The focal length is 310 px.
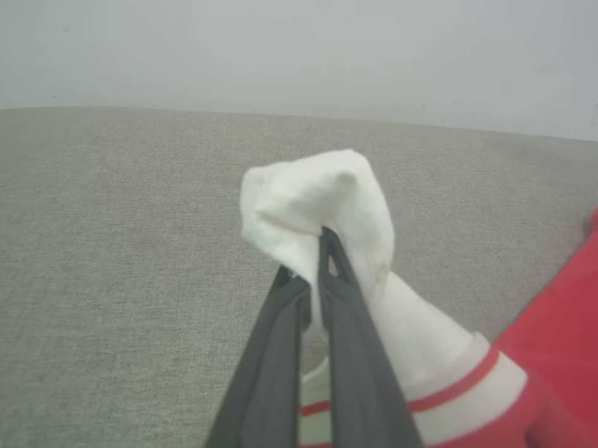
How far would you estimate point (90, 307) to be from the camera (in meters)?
0.187

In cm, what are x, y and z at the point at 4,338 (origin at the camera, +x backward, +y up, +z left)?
(-17.3, -6.2, 15.9)

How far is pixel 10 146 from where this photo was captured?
30.9 cm

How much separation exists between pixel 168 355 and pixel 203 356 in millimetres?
18

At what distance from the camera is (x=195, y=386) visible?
0.162 meters

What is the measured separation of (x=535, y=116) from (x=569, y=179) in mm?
387

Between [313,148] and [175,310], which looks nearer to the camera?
[175,310]

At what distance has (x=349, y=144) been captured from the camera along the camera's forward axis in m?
0.348

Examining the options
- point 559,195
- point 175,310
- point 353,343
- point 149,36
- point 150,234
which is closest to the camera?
point 353,343

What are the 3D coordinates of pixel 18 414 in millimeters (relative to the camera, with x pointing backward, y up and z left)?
(-150, -90, 132)

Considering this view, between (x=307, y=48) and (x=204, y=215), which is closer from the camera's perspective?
(x=204, y=215)

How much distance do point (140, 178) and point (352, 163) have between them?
25.0 cm

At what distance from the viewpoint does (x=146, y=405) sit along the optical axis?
0.155 metres

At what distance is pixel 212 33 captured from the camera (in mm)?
489

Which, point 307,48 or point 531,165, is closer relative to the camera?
point 531,165

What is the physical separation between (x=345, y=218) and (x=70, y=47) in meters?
0.626

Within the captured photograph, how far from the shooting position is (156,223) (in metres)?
0.236

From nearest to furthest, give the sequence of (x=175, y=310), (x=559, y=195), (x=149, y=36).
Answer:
(x=175, y=310)
(x=559, y=195)
(x=149, y=36)

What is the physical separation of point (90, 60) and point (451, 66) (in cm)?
62.8

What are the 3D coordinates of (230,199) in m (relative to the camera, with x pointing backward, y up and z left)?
(-0.259, 0.021, 0.057)

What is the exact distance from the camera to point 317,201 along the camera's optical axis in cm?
7.9

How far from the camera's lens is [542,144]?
0.408 metres

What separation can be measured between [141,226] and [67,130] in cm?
19.9
